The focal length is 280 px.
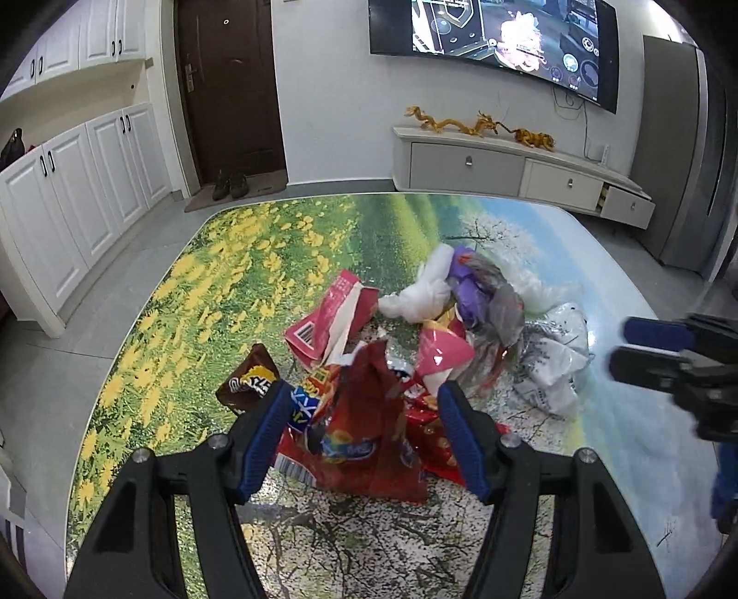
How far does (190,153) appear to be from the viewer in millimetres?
1732

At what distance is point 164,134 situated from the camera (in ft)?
4.723

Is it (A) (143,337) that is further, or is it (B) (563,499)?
(A) (143,337)

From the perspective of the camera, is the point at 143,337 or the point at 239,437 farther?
the point at 143,337

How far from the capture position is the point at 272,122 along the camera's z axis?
1.665 metres

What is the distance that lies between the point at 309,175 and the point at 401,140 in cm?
61.9

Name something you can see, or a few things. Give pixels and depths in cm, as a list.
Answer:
- purple wrapper (467, 281): 19.5 cm
- torn pink carton (323, 317): 17.9 cm
- low drawer cabinet (506, 171): 113.2 cm
- red snack bag (369, 438): 10.0 cm
- table (193, 314): 22.7 cm
- white printed bag (553, 364): 14.3 cm

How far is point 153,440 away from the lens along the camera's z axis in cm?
14.0

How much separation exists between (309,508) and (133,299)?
54.65 inches

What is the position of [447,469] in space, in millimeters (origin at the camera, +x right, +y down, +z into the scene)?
(42, 83, 126)

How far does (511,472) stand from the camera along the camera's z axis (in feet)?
0.198

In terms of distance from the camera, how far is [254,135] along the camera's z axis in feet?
5.664

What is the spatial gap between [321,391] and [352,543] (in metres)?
0.084

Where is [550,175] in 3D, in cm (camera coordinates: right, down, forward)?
(95.7, -69.5, 111.4)

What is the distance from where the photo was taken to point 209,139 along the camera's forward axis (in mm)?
1714

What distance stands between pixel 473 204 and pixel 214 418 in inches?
15.49

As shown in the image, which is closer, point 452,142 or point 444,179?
point 452,142

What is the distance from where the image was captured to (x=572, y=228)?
0.328 m
